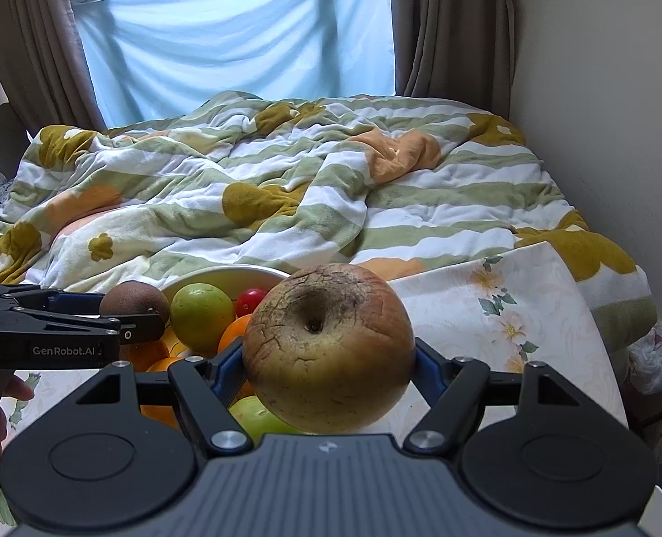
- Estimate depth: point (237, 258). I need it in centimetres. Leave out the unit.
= 54
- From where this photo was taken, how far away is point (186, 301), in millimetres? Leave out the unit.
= 227
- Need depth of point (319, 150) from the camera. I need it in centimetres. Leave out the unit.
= 78
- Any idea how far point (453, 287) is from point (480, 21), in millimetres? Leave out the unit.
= 1125
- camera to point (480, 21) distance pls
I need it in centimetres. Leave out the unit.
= 85
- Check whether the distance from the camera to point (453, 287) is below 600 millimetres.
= Yes
